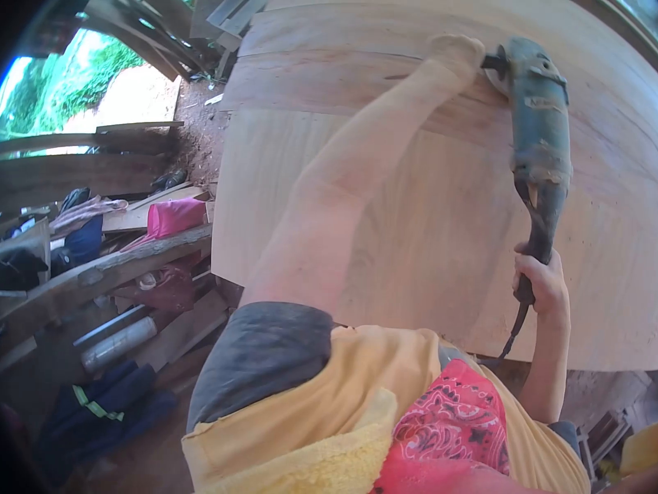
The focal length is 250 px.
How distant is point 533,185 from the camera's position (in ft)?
0.856

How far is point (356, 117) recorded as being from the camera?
0.262 metres

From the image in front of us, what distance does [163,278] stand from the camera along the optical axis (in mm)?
887

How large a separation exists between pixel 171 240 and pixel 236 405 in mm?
1068

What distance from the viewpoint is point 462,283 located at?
1.418ft

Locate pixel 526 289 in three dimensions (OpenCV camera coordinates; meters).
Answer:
(0.313, 0.069, 0.309)

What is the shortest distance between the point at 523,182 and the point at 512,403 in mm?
309

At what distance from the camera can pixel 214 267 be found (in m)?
0.602

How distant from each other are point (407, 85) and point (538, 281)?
12.82 inches

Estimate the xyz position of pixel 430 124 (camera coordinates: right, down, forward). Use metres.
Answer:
(0.179, -0.224, 0.393)

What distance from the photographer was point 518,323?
0.329 m

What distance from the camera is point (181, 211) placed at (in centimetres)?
104.5

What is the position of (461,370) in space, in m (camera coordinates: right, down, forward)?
(0.114, 0.110, 0.182)

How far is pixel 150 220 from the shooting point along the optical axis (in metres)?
0.948

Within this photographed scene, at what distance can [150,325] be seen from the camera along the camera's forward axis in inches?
44.22
